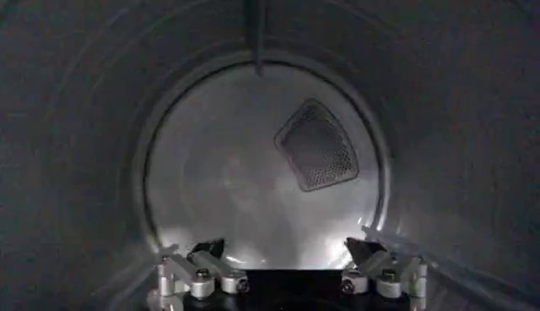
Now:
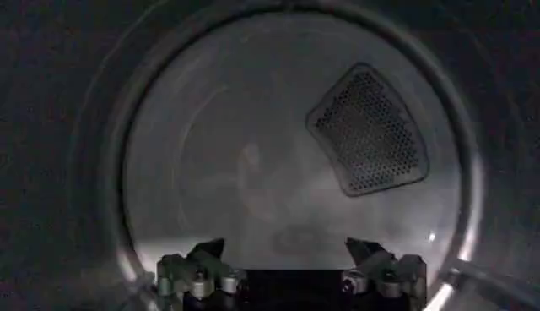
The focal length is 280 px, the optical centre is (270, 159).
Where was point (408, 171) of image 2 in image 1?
[345, 173]
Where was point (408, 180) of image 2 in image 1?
[344, 179]
